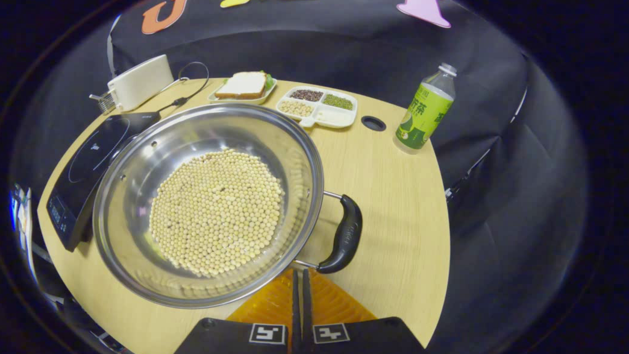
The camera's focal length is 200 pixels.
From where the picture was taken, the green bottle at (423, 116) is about 269 millimeters away.
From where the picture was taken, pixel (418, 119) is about 280 millimeters away.
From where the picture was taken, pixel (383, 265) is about 197 millimeters away.
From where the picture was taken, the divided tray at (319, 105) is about 387 millimeters away.
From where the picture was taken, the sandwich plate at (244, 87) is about 386 millimeters away.
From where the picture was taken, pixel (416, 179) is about 297 millimeters away.
